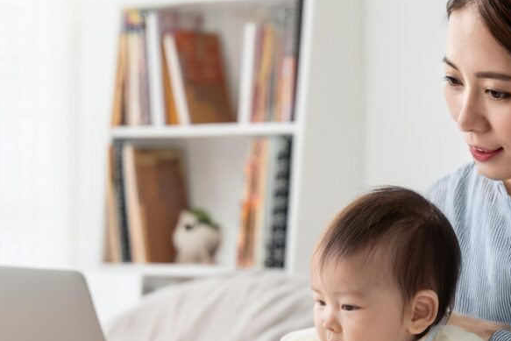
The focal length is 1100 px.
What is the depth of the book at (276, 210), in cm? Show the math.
Endpoints: (283, 136), (273, 268)
True size ≈ 37.2 cm
Size in the image = √((283 - 273)² + (268 - 136)²) = 132 px
Depth = focal length · true size / size in the image = 1100 · 37.2 / 132 = 310.0 cm
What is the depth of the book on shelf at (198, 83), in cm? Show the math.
Endpoints: (188, 29), (206, 123)
True size ≈ 28.7 cm
Size in the image = √((206 - 188)² + (123 - 29)²) = 96 px
Depth = focal length · true size / size in the image = 1100 · 28.7 / 96 = 328.9 cm
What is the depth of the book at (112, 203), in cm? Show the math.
Endpoints: (112, 142), (112, 263)
True size ≈ 37.3 cm
Size in the image = 263 - 142 = 121 px
Depth = focal length · true size / size in the image = 1100 · 37.3 / 121 = 339.1 cm
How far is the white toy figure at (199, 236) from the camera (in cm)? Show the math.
Endpoints: (196, 208), (196, 264)
True size ≈ 17.1 cm
Size in the image = 264 - 208 = 56 px
Depth = focal length · true size / size in the image = 1100 · 17.1 / 56 = 335.9 cm
